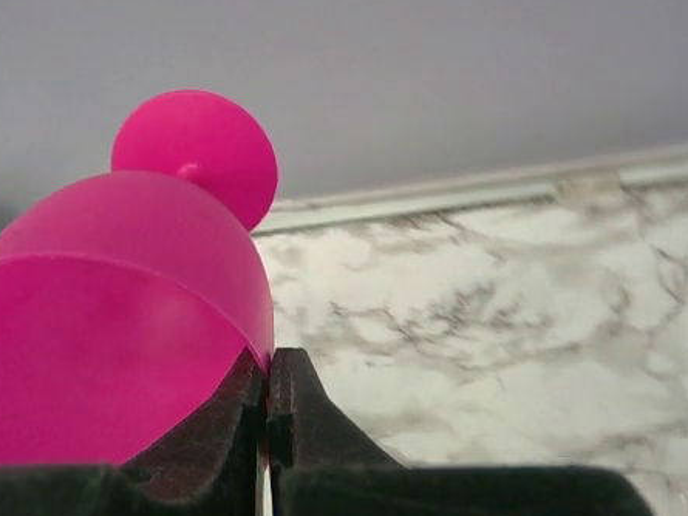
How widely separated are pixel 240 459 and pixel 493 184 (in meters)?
0.511

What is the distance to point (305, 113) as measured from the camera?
49.9 centimetres

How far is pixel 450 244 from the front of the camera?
0.555 metres

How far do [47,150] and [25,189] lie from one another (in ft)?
0.350

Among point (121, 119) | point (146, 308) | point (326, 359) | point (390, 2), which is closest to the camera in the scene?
point (146, 308)

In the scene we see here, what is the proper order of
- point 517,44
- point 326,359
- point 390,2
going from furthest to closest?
point 326,359, point 517,44, point 390,2

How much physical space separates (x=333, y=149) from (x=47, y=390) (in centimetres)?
41.9

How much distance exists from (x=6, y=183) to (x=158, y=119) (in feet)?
1.608

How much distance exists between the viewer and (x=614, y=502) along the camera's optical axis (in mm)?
34

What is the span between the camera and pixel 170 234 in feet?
0.438

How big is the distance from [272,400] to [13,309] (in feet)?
0.285

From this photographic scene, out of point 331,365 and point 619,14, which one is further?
point 331,365

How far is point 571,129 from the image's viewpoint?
1.651ft

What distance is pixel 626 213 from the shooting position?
508 millimetres

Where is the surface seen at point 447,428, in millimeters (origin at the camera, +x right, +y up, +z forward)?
(84, -140, 500)

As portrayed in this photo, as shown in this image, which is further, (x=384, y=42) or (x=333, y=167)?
(x=333, y=167)

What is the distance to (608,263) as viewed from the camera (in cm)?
49.9

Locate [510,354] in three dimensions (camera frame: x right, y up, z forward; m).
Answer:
(0.135, -0.079, 0.502)

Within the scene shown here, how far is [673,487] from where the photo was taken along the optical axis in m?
0.430

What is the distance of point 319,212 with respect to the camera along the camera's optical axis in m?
0.621

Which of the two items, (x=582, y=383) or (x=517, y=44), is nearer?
(x=517, y=44)

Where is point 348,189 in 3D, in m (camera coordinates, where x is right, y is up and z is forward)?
(0.004, 0.068, 0.612)

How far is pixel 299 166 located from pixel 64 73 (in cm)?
21.8
